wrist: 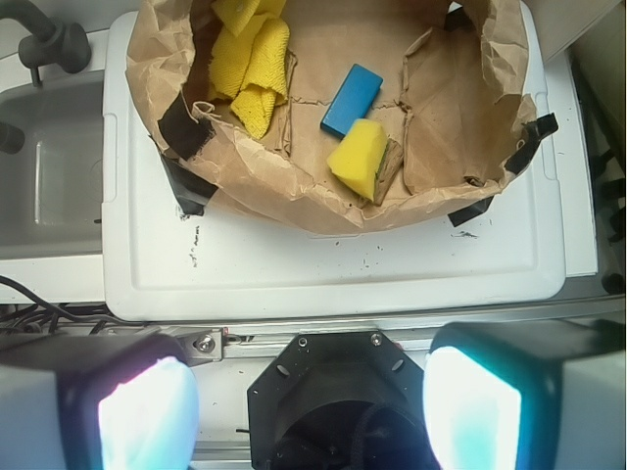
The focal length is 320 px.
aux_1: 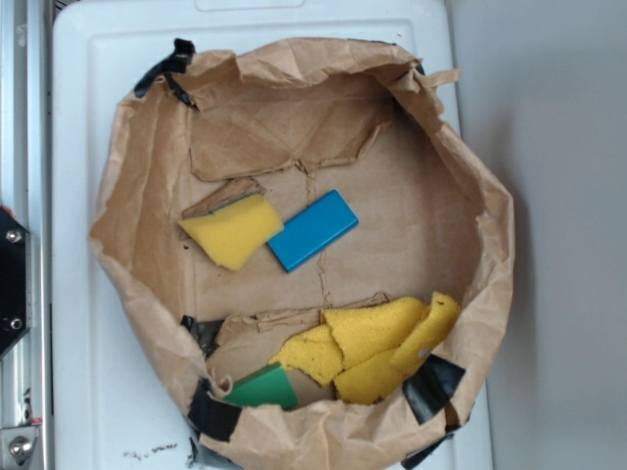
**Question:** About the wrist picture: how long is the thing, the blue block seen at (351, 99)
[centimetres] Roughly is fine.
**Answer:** 6

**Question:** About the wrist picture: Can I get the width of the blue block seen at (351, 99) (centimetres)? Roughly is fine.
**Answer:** 3

